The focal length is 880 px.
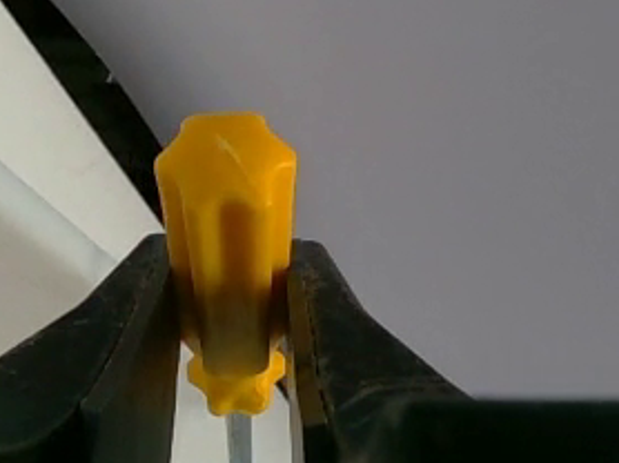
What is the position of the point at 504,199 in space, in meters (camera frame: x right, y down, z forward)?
(0.088, -0.015, 0.401)

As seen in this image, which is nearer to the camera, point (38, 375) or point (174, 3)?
point (38, 375)

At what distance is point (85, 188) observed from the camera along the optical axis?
38.1cm

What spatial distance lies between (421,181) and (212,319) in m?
0.285

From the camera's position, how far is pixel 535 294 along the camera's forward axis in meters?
0.479

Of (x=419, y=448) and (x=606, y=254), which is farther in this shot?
(x=606, y=254)

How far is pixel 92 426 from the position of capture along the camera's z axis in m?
0.078

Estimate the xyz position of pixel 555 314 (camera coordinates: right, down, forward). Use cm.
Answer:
(13.6, 4.5, 49.5)

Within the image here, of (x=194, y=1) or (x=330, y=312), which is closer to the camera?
(x=330, y=312)

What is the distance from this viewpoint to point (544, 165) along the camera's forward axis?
36.8 cm

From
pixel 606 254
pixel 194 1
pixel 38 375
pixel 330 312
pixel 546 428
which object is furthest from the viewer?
pixel 606 254

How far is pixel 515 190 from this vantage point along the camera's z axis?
391mm

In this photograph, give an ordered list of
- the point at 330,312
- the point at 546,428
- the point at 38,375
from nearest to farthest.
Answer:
the point at 546,428
the point at 38,375
the point at 330,312

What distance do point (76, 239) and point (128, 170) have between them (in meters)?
0.197

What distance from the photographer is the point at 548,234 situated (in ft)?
1.372

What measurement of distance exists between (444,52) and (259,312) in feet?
0.699

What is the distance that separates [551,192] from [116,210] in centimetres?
19.8

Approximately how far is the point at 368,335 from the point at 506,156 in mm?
283

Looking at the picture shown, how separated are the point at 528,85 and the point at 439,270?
0.178 meters

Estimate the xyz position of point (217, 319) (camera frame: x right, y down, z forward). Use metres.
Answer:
(-0.014, 0.013, 0.132)

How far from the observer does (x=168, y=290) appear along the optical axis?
127mm

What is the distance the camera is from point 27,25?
14.01 inches

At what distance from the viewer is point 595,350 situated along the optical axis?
52.1 centimetres
